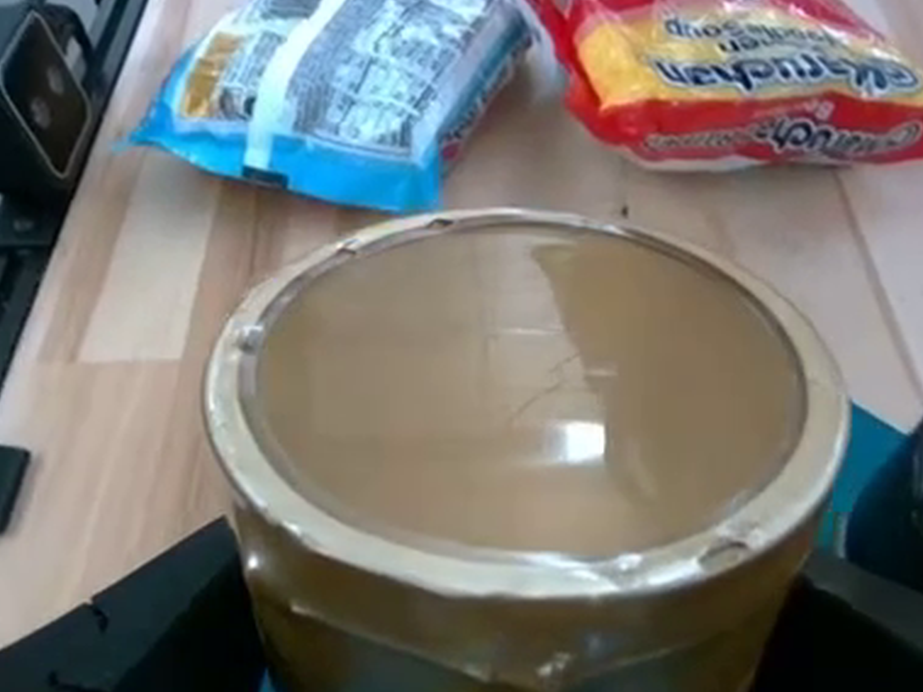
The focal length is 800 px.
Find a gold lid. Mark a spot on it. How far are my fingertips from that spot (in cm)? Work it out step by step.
Where the fingertips would meet: at (501, 541), depth ≈ 10.9 cm
Gold lid: at (529, 403), depth ≈ 8.6 cm
Forward = object depth - fingertip depth = 8.6 - 10.9 = -2.3 cm
Right of the fingertips ≈ 0.1 cm
Down from the fingertips ≈ -1.9 cm
Total distance = √(forward² + right² + down²) = √((-2.3)² + 0.1² + (-1.9)²) = 3.0 cm
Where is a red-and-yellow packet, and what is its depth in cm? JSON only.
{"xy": [734, 74], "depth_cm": 23.6}
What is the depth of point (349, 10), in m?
0.274
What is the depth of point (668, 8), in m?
0.251
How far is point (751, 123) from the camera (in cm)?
24.3
